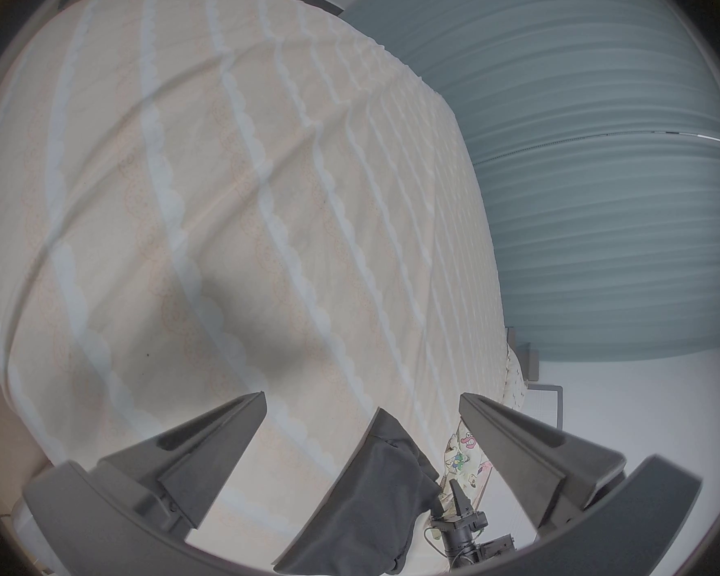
Quick one: depth of point (x=172, y=291)? No need to be exact.
Answer: ~4 inches
Calculate the distance from point (x=387, y=139) to point (x=513, y=362). No need to be exact.
Answer: ~61 inches
what is distance between point (x=292, y=295) and point (x=172, y=291)
No need to be exact.
Answer: ~3 inches
please estimate depth for point (x=513, y=362)
No need to be exact.
Answer: ~47 inches
Find the distance between point (x=387, y=139) and the camera. No need to be exact.
Answer: ~12 inches
Determine whether point (x=197, y=288) is positioned farther from the camera than point (x=292, y=295). Reply YES or NO.
Answer: NO
